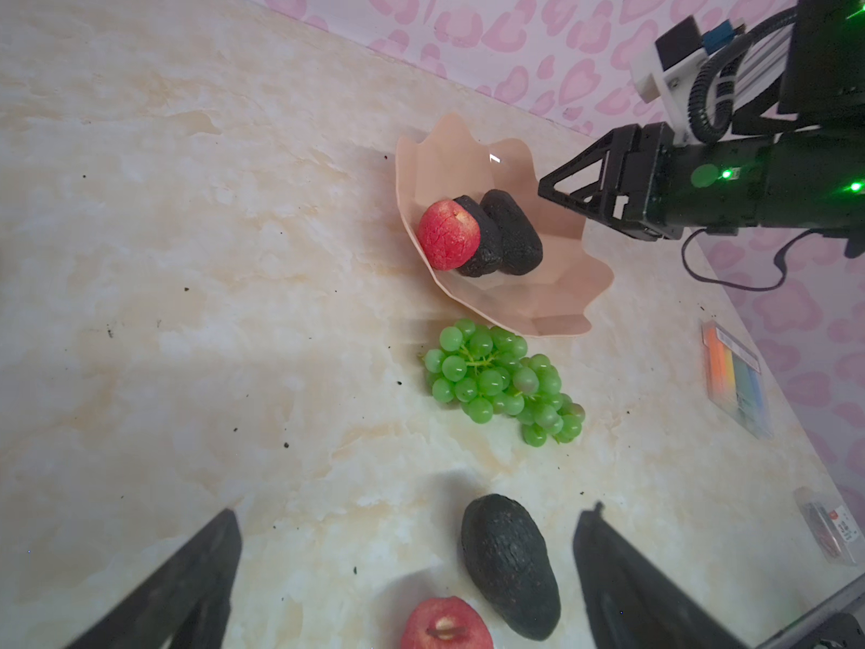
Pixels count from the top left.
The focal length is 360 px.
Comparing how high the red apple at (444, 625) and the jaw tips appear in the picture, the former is lower.
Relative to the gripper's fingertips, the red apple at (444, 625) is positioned 2.4 centimetres right, 14.9 centimetres down and 5.2 centimetres forward.
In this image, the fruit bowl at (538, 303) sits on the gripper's right.
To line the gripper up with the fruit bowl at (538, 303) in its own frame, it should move 14.4 centimetres right and 6.6 centimetres down.
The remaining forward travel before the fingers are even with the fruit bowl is 28.8 centimetres.
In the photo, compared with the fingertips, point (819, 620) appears lower.
